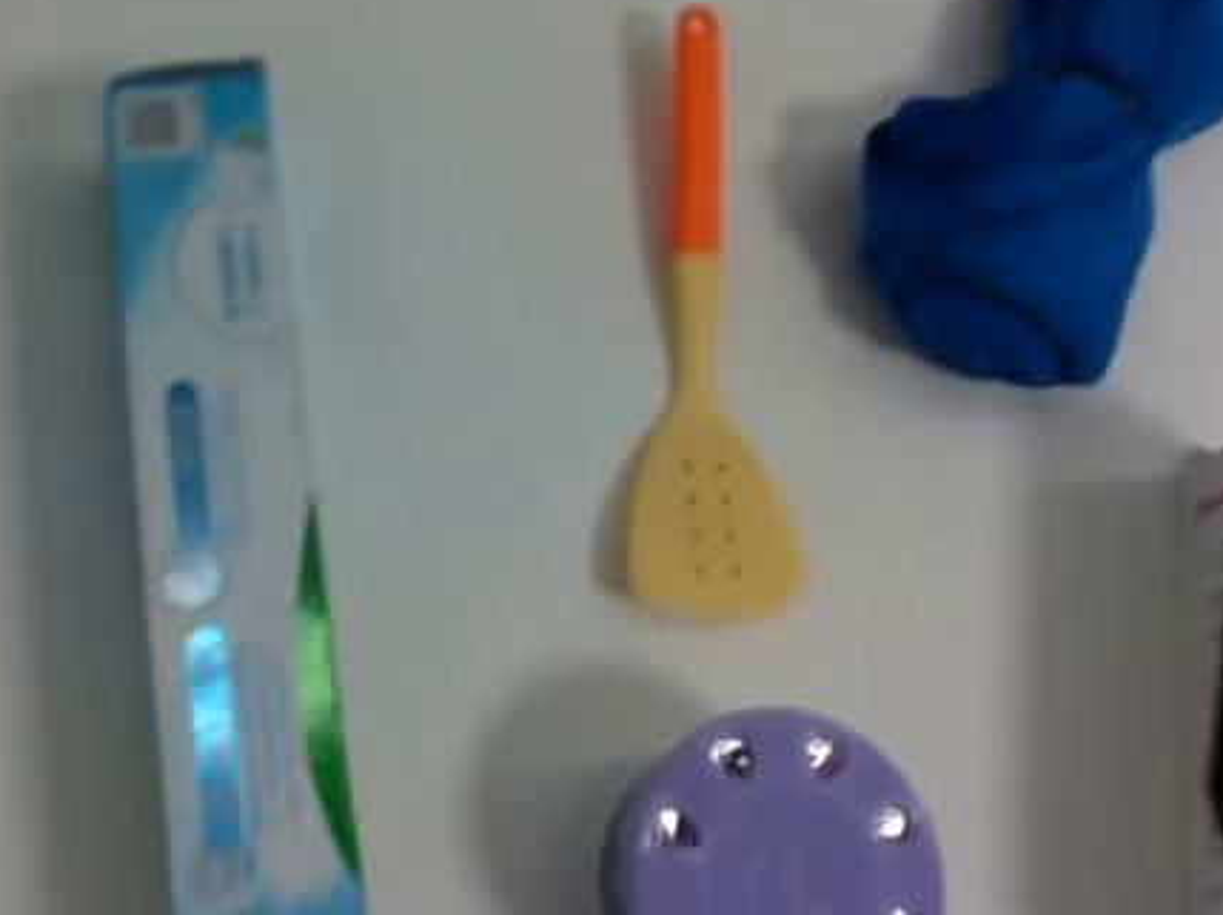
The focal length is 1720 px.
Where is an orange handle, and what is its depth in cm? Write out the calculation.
Position in the image: (697, 29)
Endpoints: (698, 7), (698, 252)
Size in pixels = 252 - 7 = 245 px
Actual size ≈ 7.6 cm
Depth = focal length * actual size / size in pixels = 1720 * 7.6 / 245 = 53.4 cm
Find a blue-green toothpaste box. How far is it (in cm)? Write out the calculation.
Position in the image: (229, 528)
Endpoints: (138, 504), (308, 485)
Size in pixels = sqrt((308 - 138)^2 + (504 - 485)^2) = 171 px
Actual size ≈ 4.0 cm
Depth = focal length * actual size / size in pixels = 1720 * 4.0 / 171 = 40.2 cm
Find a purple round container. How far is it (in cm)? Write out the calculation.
Position in the image: (773, 813)
Endpoints: (617, 810), (925, 810)
Size in pixels = 925 - 617 = 308 px
Actual size ≈ 7.3 cm
Depth = focal length * actual size / size in pixels = 1720 * 7.3 / 308 = 40.8 cm
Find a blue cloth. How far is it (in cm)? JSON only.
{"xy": [1007, 189], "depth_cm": 47.7}
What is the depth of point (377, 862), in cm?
43.6
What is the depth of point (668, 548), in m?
0.473
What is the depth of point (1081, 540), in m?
0.498
